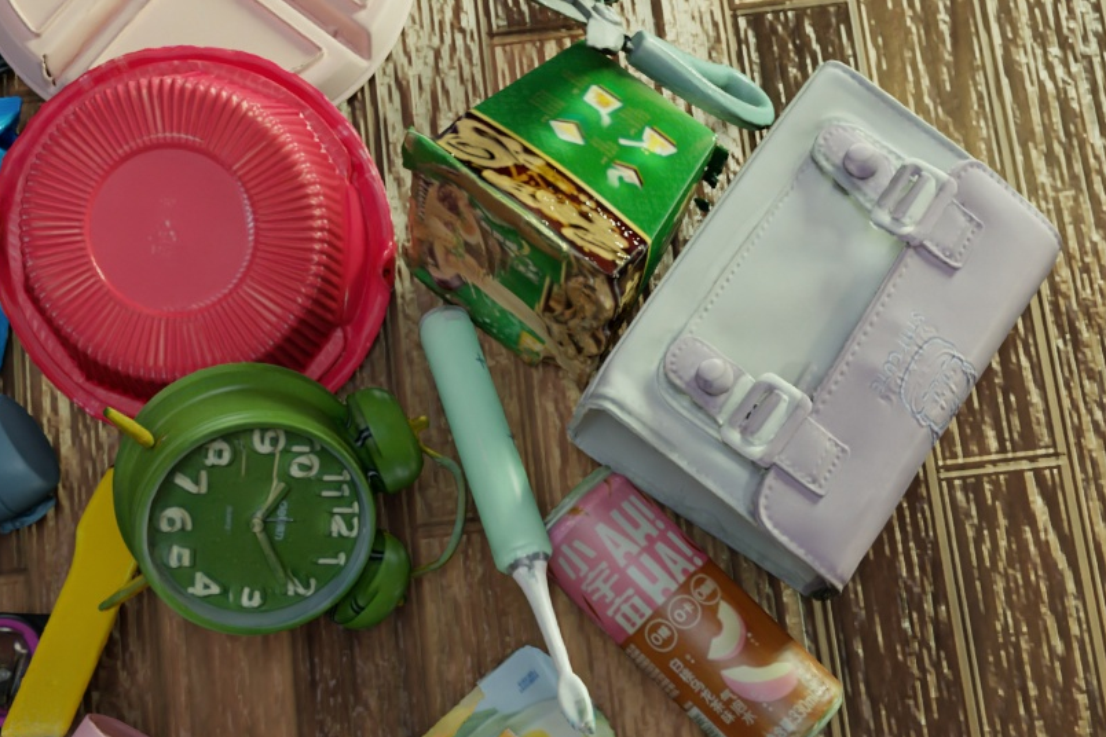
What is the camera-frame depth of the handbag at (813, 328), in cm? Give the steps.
Edge pixels: (943, 134), (690, 523)
Actual span across the line of sight ≈ 20.8 cm
Span in pixels = √((943 − 690)² + (523 − 134)²) = 464 px
Focal length ≈ 1260 px
Distance from the camera = focal length × actual span / span in pixels = 1260 × 20.8 / 464 = 56.5 cm
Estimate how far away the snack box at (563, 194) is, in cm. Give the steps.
Edge pixels: (614, 58), (448, 303)
Actual span across the line of sight ≈ 13.6 cm
Span in pixels = √((614 − 448)² + (303 − 58)²) = 296 px
Distance from the camera = focal length × actual span / span in pixels = 1260 × 13.6 / 296 = 57.9 cm
